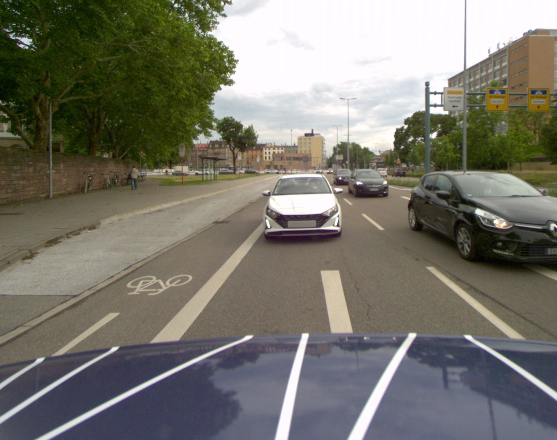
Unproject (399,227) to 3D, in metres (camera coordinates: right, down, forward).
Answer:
(3.39, 0.21, 8.60)

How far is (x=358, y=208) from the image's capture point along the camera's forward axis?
1307cm

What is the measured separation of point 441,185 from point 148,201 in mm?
13495

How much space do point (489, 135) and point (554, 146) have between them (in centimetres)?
1543

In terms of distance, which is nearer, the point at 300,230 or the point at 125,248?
the point at 300,230

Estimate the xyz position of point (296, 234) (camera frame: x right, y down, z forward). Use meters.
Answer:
(0.41, 0.26, 6.55)

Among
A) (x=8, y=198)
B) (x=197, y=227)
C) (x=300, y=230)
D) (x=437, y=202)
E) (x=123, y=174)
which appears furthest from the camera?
(x=123, y=174)

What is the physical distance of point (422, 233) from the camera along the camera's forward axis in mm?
7789

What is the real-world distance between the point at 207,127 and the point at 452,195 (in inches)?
1078

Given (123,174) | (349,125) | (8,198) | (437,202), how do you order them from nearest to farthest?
1. (437,202)
2. (8,198)
3. (123,174)
4. (349,125)

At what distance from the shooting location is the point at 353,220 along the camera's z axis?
33.5 ft

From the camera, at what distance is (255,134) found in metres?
60.4

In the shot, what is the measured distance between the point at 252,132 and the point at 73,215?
169ft

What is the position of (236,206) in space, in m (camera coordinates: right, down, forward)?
(-1.90, -0.72, 15.62)

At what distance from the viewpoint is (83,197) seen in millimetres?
17364

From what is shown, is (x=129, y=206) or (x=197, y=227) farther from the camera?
(x=129, y=206)

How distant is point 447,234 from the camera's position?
5382 mm

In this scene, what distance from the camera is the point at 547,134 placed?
35.9m

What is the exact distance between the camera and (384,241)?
7.13 m

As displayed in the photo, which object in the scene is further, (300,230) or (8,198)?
(8,198)

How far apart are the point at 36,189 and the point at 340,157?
6242 centimetres

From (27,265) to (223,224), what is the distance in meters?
5.22

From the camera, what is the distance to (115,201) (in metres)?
15.5
